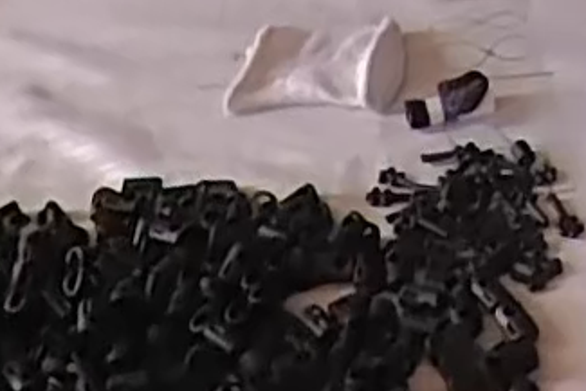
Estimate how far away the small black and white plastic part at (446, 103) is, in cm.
53.4
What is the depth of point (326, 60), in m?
0.56
